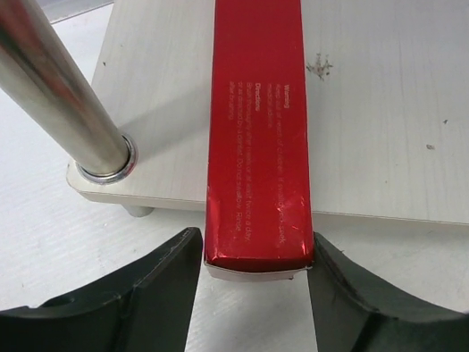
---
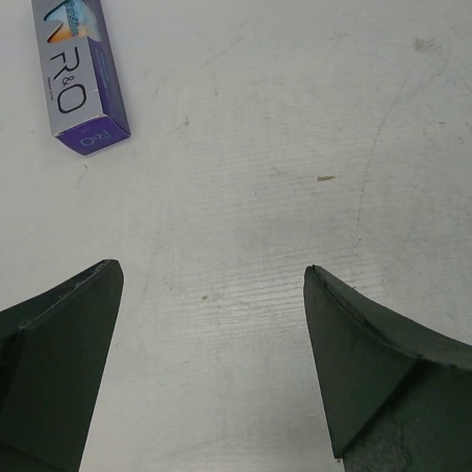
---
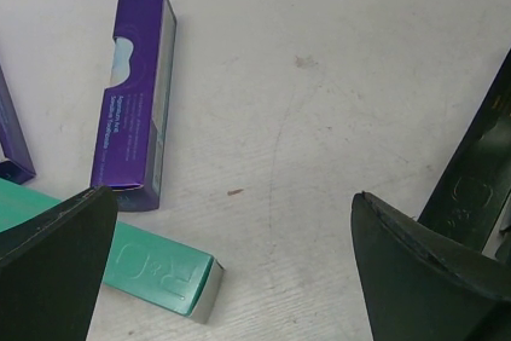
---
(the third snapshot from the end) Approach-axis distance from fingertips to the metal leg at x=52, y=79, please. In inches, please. 0.9 inches forward.
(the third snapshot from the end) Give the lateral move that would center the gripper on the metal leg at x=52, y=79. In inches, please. Something like 2.6 inches left.
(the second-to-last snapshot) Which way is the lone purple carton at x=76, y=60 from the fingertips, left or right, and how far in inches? I'd say 4.8 inches left.
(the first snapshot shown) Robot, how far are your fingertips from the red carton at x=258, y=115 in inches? I'd put it at 2.0 inches.
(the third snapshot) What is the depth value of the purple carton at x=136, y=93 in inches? It's roughly 14.1 inches from the lens.
